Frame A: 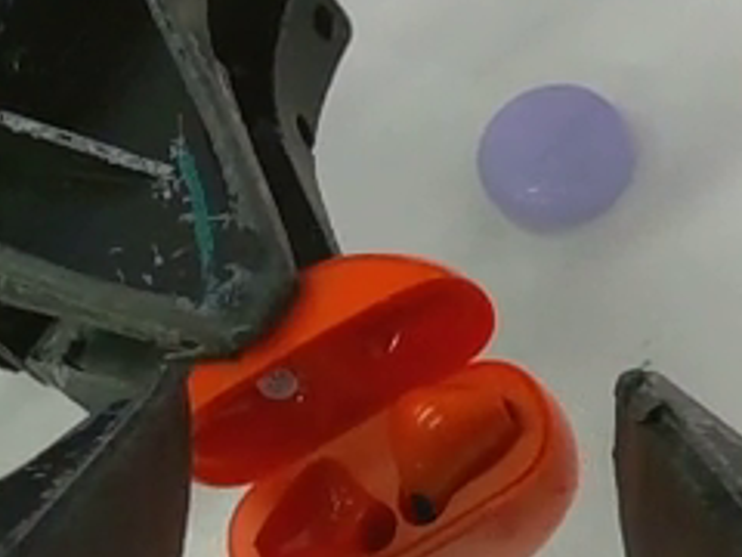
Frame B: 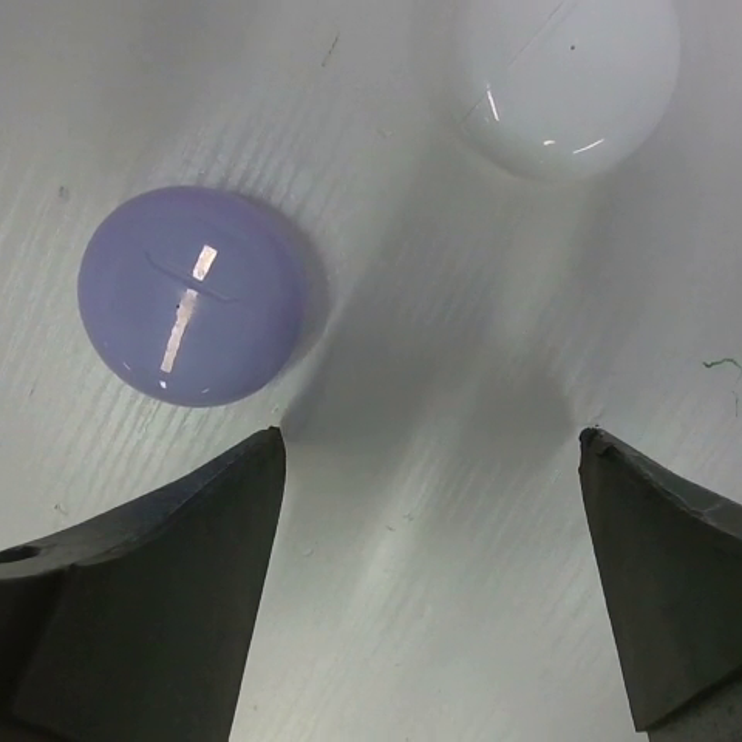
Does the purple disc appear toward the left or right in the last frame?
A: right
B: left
B
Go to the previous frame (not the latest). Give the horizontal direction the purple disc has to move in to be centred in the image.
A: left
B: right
A
